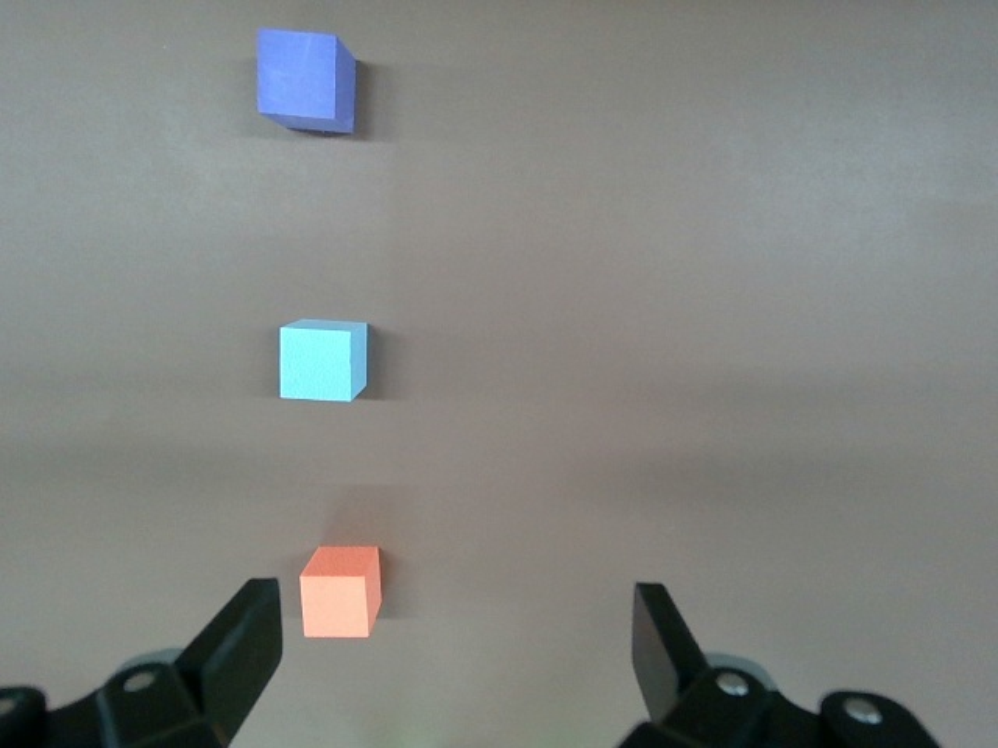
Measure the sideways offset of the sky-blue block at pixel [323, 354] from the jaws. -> left: 5.3 inches
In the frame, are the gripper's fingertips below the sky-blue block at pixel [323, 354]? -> yes
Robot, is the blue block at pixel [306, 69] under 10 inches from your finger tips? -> no
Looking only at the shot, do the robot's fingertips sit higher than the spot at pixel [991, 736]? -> yes
